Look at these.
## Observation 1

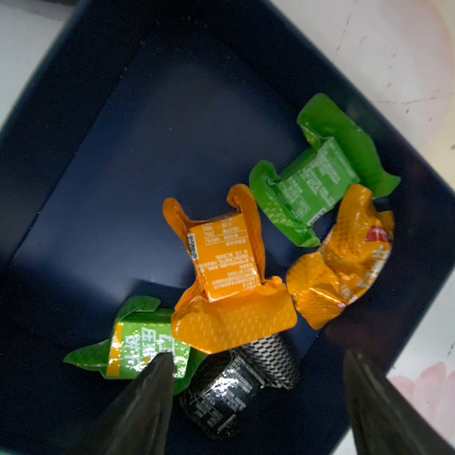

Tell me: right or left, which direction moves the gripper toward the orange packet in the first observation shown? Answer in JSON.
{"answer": "right"}
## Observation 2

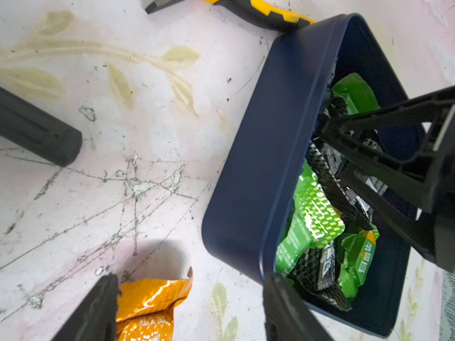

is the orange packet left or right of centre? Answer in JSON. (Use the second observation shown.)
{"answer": "left"}
